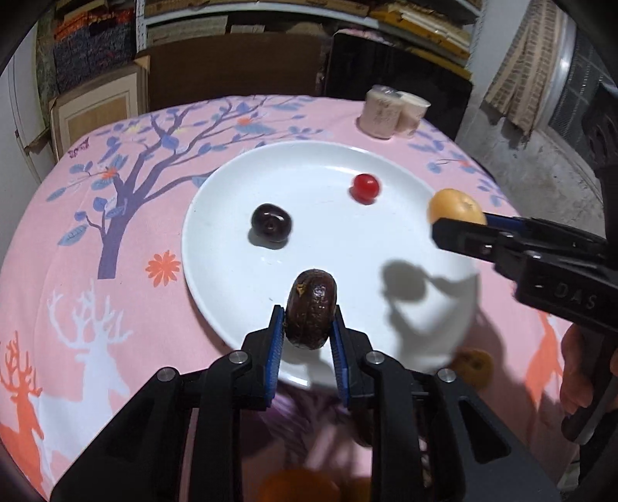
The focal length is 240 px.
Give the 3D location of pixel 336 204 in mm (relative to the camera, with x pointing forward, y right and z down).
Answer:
(237, 31, -51)

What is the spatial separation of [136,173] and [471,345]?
1.381ft

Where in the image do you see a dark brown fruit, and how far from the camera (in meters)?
(311, 309), 0.102 meters

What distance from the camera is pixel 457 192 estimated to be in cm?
12.6

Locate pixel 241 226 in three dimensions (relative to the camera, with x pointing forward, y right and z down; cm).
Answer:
(19.7, -5.5, -2.4)

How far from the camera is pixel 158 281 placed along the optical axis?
6.45 inches

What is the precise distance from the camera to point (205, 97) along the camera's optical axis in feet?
2.89

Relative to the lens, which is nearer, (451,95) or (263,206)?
(263,206)

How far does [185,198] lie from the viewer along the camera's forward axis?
217 mm

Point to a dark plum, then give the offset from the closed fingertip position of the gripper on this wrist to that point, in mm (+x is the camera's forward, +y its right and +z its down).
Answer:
[271,223], offset (44, -25, -58)

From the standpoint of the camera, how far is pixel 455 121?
1.20 m

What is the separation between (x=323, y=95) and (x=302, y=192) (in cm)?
110.5

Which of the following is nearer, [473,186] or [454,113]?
[473,186]

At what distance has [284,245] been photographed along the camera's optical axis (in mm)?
196

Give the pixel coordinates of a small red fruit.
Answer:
(364,187)

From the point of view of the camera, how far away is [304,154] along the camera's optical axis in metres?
0.25

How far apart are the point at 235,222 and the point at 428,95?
4.811 ft

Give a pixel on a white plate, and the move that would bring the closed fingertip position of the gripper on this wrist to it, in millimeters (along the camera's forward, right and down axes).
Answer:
(240, 201), offset (78, -60, -83)

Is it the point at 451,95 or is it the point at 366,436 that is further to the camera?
the point at 451,95

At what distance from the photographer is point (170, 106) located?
0.84 m

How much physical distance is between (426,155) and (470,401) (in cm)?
43.2

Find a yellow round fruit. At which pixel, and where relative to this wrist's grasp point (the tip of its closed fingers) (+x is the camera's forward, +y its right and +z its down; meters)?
[456, 207], offset (-0.010, 0.091, -0.063)
